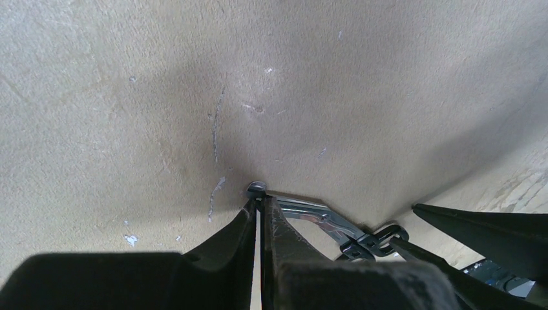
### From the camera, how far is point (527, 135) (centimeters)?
20.4 centimeters

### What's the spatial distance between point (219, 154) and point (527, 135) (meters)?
0.226 meters

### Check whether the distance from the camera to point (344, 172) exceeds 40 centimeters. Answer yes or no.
no

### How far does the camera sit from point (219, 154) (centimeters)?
12.9 centimeters

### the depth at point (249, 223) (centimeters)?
10.8 centimeters

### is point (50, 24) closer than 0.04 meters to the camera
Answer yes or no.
no

